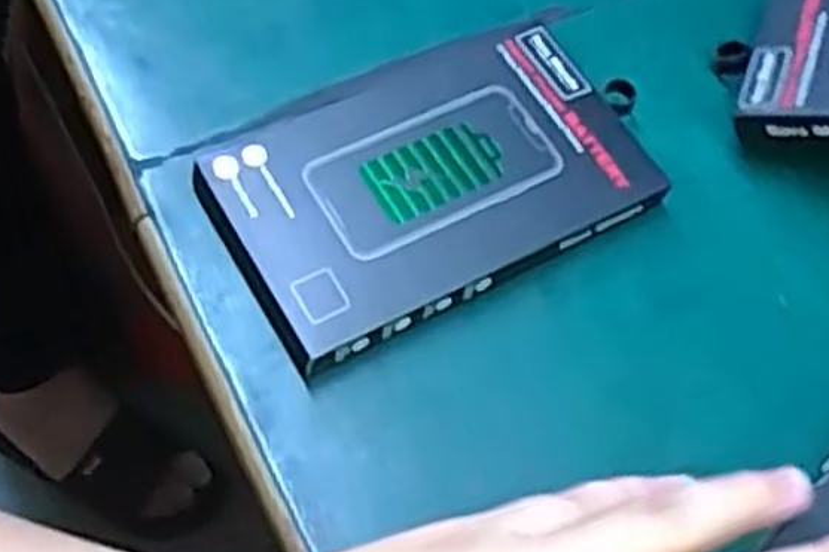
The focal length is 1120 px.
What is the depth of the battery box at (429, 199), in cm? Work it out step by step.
Edges: (242, 274), (622, 87)
Real size ≈ 13.7 cm
Apparent size = √((622 - 242)² + (274 - 87)²) = 424 px
Distance = focal length · real size / apparent size = 1120 · 13.7 / 424 = 36.2 cm
